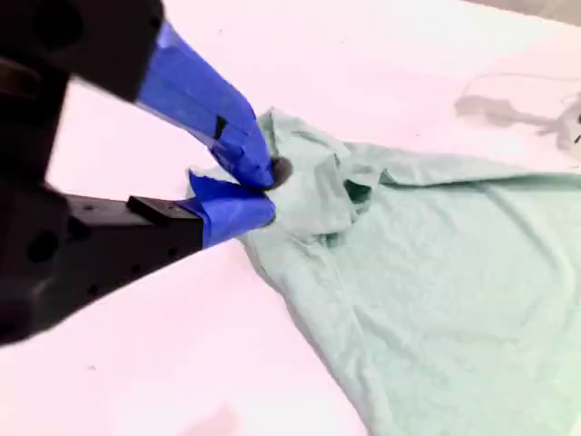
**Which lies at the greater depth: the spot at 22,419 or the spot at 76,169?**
The spot at 76,169.

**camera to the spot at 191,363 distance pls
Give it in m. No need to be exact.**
0.21 metres.

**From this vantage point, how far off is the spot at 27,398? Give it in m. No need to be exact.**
0.21 metres.

